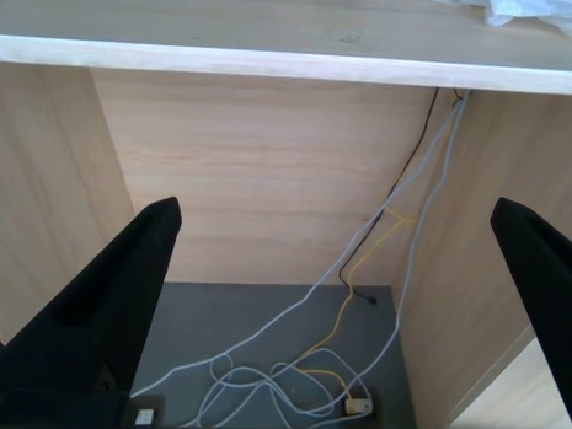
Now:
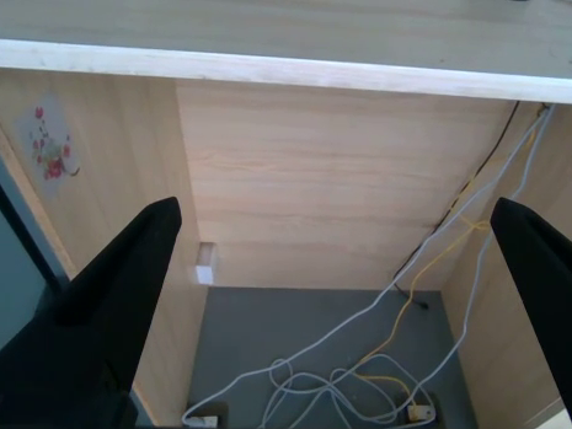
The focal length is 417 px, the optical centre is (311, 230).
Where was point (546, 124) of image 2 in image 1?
[461, 114]
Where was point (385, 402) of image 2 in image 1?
[323, 395]
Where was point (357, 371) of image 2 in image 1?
[297, 365]
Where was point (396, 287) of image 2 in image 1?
[342, 281]
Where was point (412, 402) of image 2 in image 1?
[348, 395]
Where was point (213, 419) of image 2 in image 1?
[149, 413]
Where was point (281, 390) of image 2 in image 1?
[219, 383]
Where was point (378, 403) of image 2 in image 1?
[315, 397]
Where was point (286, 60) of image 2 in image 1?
[9, 30]
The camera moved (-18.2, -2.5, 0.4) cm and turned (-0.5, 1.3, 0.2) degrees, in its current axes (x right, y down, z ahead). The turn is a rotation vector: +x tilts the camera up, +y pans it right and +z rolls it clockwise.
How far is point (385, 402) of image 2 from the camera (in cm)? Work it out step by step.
Match in image 1: (323, 395)
Lens distortion: small
With the camera's turn undone = (323, 395) rotated by (0.5, -1.3, -0.2) degrees = (314, 391)
Shift in x = 314 - 385 = -71 px
Pixels from centre = 314 - 311 = 3 px
Depth = (focal length * move right - pixels from centre * move ahead) / shift = (417 * (-18.2) - 3 * 0.4) / (-71) = (-7589.4 - 1.2) / (-71) = -7590.6 / (-71) = 106.9 cm
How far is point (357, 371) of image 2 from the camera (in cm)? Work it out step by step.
Match in image 1: (297, 365)
Lens distortion: small
With the camera's turn undone = (297, 365) rotated by (0.5, -1.3, -0.2) degrees = (288, 361)
Shift in x = 288 - 357 = -69 px
Pixels from centre = 288 - 311 = -23 px
Depth = (focal length * move right - pixels from centre * move ahead) / shift = (417 * (-18.2) - (-23) * 0.4) / (-69) = (-7589.4 - (-9.2)) / (-69) = -7580.2 / (-69) = 109.9 cm
